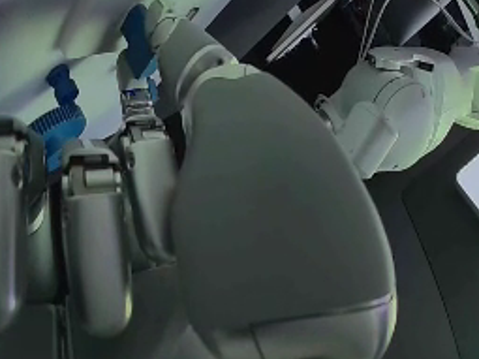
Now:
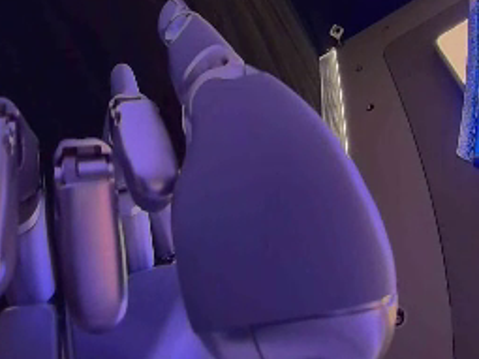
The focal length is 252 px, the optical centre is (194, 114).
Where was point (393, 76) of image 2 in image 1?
[412, 224]
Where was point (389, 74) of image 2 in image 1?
[408, 222]
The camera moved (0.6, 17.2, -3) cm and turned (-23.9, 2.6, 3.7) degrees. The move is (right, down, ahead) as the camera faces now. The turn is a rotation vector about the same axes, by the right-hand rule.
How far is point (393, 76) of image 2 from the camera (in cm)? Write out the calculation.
In image 1: (412, 224)
Lens distortion: too large to triangulate
Depth by eye ≈ 174.3 cm
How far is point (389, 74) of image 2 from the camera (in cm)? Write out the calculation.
In image 1: (408, 222)
Lens distortion: too large to triangulate
Depth by eye ≈ 177.8 cm
